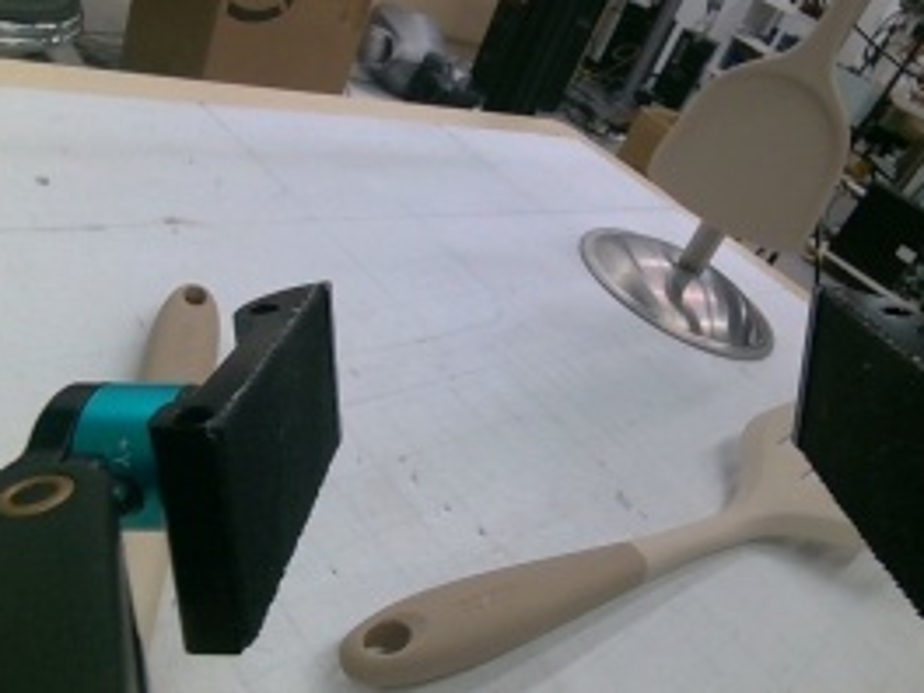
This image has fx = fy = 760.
the handle at (474, 617) grip opening = 0.8 inches.
